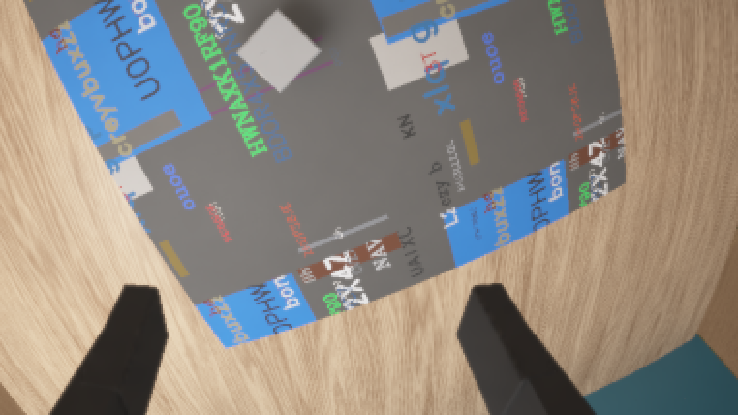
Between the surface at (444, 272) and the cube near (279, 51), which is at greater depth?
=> The surface at (444, 272).
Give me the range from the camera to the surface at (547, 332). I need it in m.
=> Around 0.452 m.
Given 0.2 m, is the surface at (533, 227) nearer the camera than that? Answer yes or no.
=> No.
